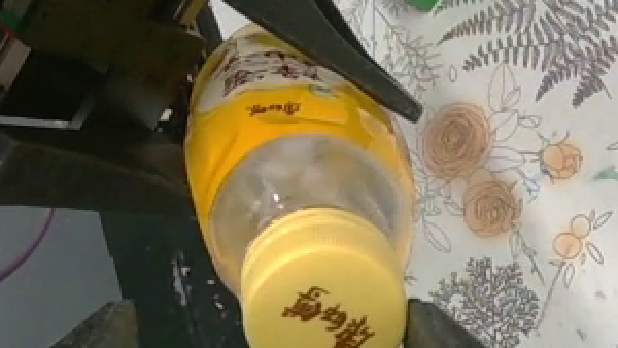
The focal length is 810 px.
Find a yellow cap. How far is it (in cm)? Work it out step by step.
Pixel: (322, 274)
Endpoints: (242, 299), (404, 299)
Size in the image = 404 − 242 = 162 px
Real size ≈ 2.8 cm
Distance = focal length × real size / size in the image = 810 × 2.8 / 162 = 14.0 cm
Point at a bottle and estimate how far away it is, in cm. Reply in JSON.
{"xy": [299, 163], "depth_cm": 17.5}
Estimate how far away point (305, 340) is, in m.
0.14
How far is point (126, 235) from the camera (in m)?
0.57
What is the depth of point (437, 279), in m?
0.39
